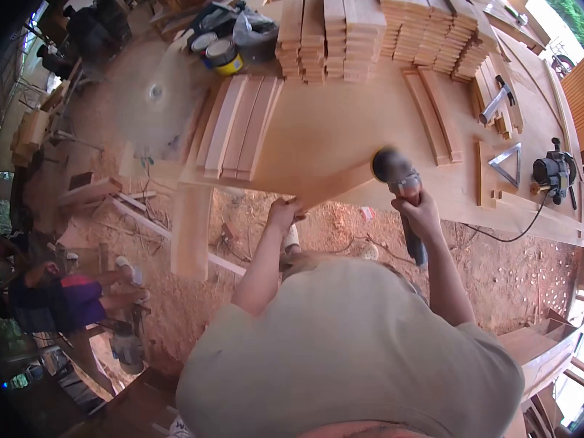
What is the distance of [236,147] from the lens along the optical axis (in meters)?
0.624

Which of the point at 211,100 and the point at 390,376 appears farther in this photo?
the point at 211,100

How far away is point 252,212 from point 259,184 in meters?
0.837

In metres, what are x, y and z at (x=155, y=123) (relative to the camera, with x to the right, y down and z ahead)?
(-0.445, -0.303, 0.575)

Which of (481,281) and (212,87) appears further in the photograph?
(481,281)

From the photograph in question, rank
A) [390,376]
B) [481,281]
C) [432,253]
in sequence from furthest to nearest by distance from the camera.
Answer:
[481,281] → [432,253] → [390,376]

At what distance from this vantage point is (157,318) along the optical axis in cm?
142.7

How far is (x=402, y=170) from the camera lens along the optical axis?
443mm

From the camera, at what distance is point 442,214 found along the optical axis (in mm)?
593

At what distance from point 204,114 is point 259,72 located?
9.53 inches

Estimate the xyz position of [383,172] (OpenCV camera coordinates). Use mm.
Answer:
(213, -108, 484)

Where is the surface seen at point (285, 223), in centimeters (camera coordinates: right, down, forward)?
(-1.7, 1.1, 56.0)

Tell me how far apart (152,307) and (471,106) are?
2261 millimetres

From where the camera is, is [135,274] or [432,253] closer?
[432,253]

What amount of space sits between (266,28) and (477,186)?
0.875m

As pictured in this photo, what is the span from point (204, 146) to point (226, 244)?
930mm

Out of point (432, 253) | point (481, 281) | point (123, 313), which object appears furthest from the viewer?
point (123, 313)

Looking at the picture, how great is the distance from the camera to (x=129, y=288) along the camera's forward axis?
1.454 meters

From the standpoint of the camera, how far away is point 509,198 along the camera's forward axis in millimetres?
480

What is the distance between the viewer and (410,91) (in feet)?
1.910

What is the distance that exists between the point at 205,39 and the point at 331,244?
126.6 cm

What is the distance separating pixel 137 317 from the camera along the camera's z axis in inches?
53.40

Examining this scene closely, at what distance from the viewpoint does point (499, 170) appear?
0.501m
